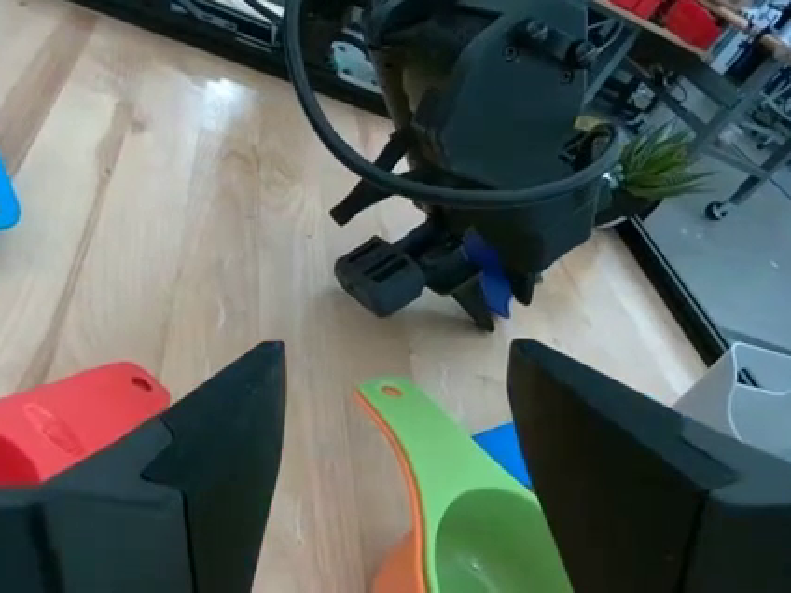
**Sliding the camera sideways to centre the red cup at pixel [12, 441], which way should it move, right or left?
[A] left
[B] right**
[A] left

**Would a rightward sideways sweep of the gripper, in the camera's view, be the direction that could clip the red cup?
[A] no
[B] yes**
[A] no

